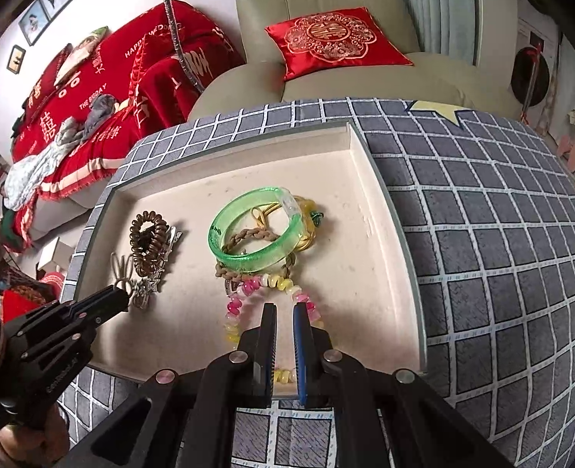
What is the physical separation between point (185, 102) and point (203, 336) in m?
0.764

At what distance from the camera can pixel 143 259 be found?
0.181 metres

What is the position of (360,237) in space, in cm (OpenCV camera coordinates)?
(5.4, 0.2, 17.1)

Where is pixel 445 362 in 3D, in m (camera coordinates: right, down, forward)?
(0.104, 0.080, 0.111)

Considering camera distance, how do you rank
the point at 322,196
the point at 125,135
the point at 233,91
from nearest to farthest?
1. the point at 322,196
2. the point at 233,91
3. the point at 125,135

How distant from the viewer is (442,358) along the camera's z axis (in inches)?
4.47

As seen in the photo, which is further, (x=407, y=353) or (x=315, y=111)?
(x=315, y=111)

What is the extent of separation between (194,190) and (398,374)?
0.242 meters

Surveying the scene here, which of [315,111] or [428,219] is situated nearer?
[428,219]

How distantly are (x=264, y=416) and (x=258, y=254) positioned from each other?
107 mm

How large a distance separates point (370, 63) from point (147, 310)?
0.784 metres

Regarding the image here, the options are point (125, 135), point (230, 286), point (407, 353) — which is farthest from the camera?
point (125, 135)

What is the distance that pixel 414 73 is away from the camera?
1.602 ft

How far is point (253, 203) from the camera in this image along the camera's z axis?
0.646 feet

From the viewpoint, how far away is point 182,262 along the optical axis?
0.190 meters

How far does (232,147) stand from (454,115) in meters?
0.302

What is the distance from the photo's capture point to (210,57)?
0.851 metres

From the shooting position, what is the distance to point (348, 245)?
0.169 meters

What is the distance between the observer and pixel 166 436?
0.039 meters

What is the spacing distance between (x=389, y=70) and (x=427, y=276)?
647 millimetres

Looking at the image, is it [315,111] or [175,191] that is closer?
[175,191]

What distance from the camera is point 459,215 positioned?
16.5cm

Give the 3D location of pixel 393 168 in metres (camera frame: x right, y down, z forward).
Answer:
(0.101, -0.063, 0.204)
